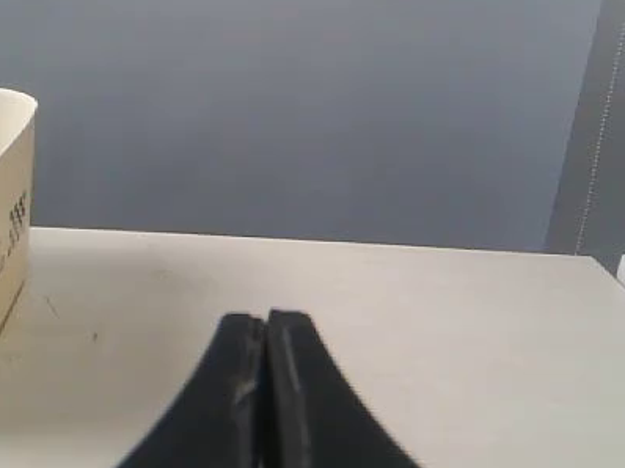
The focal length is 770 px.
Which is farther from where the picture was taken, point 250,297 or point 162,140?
point 162,140

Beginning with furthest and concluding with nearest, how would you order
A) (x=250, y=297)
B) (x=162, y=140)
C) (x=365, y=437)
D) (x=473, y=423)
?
(x=162, y=140) → (x=250, y=297) → (x=473, y=423) → (x=365, y=437)

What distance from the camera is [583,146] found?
3.512ft

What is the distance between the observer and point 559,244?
1.127 metres

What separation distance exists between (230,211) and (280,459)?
0.945 metres

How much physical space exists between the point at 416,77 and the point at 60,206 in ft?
1.605

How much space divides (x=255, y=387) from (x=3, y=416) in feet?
1.365

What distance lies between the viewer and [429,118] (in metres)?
1.015

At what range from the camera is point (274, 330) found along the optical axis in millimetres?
111

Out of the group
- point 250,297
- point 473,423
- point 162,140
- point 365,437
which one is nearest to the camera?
point 365,437

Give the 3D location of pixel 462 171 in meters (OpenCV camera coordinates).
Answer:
(0.202, -0.084, 1.053)

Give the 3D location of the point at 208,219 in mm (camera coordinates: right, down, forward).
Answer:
(-139, -20, 1026)

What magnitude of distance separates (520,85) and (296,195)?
0.326m

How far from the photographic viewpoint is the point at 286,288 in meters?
0.636

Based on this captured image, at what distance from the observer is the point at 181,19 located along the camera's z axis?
913 mm

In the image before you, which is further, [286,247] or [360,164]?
[360,164]

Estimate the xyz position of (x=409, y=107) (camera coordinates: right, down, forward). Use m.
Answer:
(0.126, -0.165, 1.004)

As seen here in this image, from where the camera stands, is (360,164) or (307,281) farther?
(360,164)

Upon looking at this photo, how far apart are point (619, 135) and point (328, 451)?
1.076 meters

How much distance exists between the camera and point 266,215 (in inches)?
40.81

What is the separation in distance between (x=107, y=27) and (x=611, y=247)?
2.480 ft

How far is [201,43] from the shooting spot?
3.047 ft

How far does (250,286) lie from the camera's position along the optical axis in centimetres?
63.2
